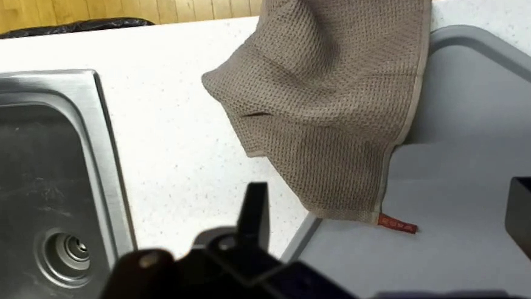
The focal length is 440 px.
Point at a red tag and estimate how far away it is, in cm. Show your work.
Location: (386, 221)
Edges: (378, 218), (416, 231)
Size in pixels = √((416 − 378)² + (231 − 218)²) = 40 px
Actual size ≈ 4.6 cm
Depth = focal length × actual size / size in pixels = 440 × 4.6 / 40 = 50.6 cm
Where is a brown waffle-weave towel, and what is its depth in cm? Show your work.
Location: (315, 86)
Edges: (217, 67), (415, 107)
Size in pixels = √((415 − 217)² + (107 − 67)²) = 202 px
Actual size ≈ 20.2 cm
Depth = focal length × actual size / size in pixels = 440 × 20.2 / 202 = 44.0 cm
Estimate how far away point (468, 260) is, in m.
0.519
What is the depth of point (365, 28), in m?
0.462
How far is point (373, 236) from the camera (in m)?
0.528
